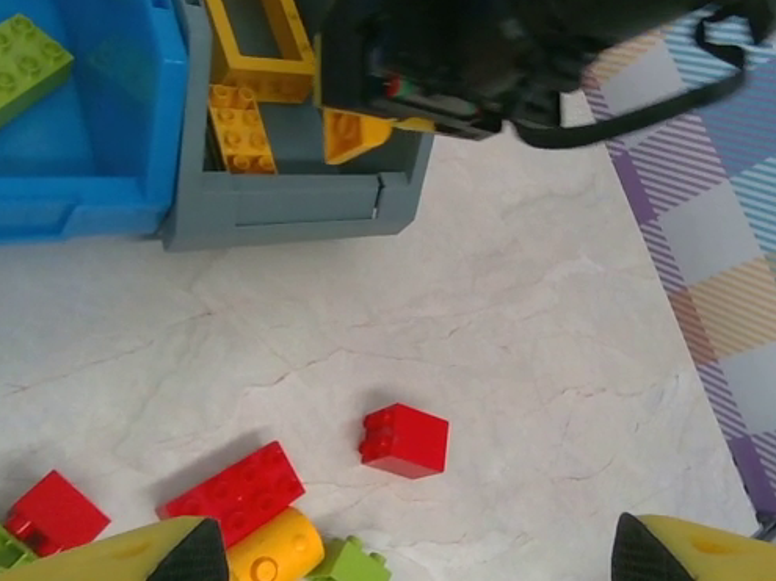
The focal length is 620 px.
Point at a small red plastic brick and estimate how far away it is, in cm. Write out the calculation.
Position in the image: (253, 490)
Edges: (216, 475), (250, 532)
Apparent span = √((250 - 216)² + (532 - 475)²) = 66 px
Physical span ≈ 3.1 cm
Depth = focal length · physical span / apparent span = 620 · 3.1 / 66 = 29.1 cm
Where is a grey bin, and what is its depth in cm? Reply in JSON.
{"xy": [367, 196], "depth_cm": 35.9}
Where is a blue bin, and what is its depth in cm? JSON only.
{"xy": [85, 165], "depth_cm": 32.4}
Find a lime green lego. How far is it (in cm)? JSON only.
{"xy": [8, 68], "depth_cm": 29.7}
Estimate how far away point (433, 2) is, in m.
0.224
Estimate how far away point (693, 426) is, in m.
0.581
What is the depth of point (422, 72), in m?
0.224
